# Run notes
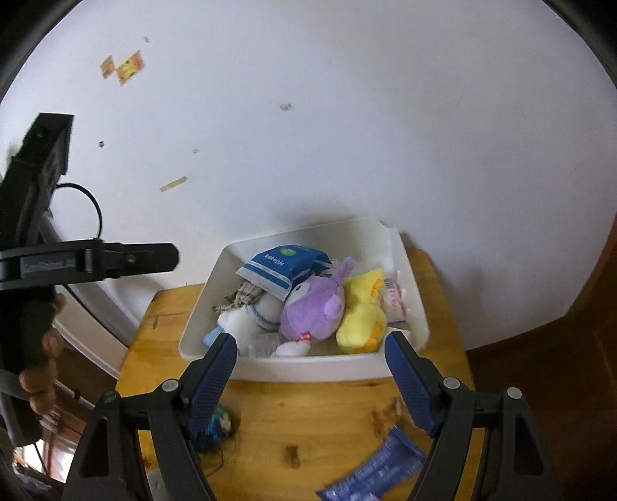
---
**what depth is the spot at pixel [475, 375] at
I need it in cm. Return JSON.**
{"estimate_cm": 67.2}

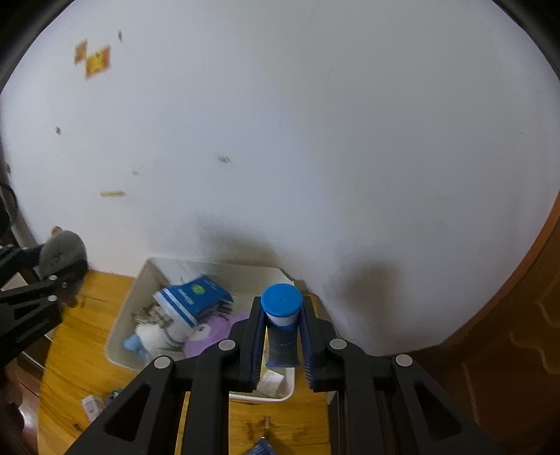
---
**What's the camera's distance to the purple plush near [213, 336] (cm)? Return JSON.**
{"estimate_cm": 25.5}

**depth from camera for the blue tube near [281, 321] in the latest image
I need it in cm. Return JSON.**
{"estimate_cm": 8.9}

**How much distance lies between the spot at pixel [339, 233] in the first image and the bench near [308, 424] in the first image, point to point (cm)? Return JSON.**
{"estimate_cm": 26.8}

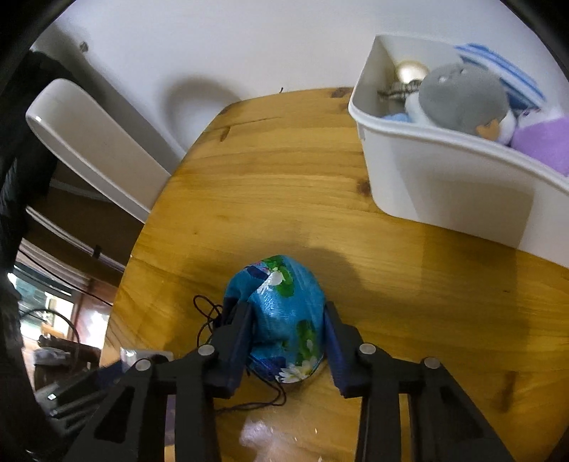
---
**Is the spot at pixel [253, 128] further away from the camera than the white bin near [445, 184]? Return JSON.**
{"estimate": true}

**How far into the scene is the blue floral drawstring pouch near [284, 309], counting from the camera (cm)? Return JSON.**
{"estimate_cm": 9.2}

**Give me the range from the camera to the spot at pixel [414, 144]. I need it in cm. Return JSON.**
{"estimate_cm": 7.1}

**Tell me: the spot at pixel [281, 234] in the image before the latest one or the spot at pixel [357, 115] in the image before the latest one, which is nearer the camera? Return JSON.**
{"estimate": "spot at pixel [357, 115] in the image before the latest one"}

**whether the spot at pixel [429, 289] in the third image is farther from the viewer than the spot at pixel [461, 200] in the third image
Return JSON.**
{"estimate": true}

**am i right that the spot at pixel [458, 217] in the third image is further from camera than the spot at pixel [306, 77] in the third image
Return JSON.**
{"estimate": false}

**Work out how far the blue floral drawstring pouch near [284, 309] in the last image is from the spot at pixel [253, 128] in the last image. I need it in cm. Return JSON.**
{"estimate_cm": 21.9}

